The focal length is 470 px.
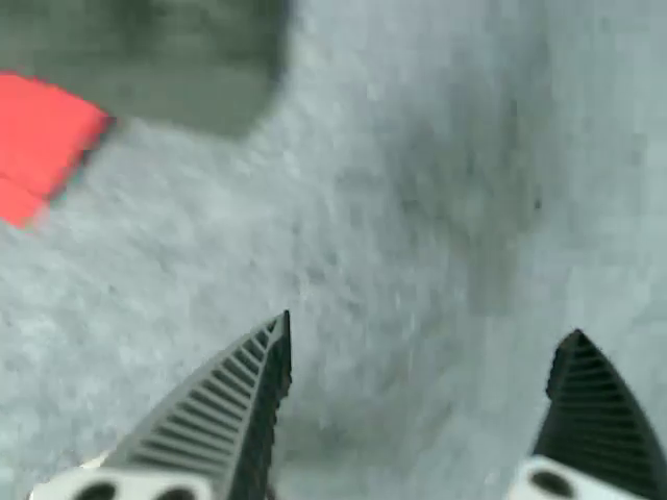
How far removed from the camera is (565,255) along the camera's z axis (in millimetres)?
223

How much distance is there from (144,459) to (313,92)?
15.1cm

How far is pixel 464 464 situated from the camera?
0.259 metres

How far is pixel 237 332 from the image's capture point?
21.7 cm

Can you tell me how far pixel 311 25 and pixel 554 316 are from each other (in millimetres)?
175

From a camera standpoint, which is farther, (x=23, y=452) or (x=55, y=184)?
(x=23, y=452)

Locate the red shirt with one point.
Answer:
(42,146)

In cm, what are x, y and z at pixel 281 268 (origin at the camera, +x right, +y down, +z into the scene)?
(-2.2, 0.7, 21.0)

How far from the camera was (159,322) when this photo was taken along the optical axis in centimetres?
21.2

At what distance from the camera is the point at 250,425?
0.089m

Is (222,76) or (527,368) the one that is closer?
(222,76)

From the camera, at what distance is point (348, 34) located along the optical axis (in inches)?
7.28

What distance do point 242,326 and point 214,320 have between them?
1.3 cm

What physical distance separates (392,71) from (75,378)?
195 millimetres

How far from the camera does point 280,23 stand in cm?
18.2

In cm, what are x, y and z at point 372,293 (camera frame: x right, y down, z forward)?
(1.9, 1.9, 22.0)

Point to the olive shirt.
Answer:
(156, 52)

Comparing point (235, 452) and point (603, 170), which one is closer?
point (235, 452)

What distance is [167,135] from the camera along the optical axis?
18.9 centimetres
